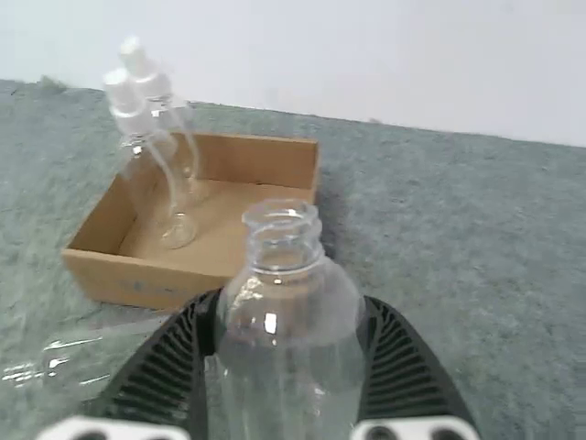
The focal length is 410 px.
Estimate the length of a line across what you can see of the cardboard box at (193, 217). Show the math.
Actual size ≈ 23.8 cm
Opposite edges: (76, 278), (317, 155)
Size in the image = sqrt((317 - 76)^2 + (278 - 155)^2) = 271 px
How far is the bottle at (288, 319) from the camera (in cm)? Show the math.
Actual size ≈ 4.2 cm
Opposite edges: (216, 319), (363, 319)
Size in the image = 363 - 216 = 147 px
Distance = focal length * actual size / size in the image = 410 * 4.2 / 147 = 11.7 cm
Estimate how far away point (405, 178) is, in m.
0.457
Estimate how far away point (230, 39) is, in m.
0.498
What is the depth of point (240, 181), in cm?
45.1
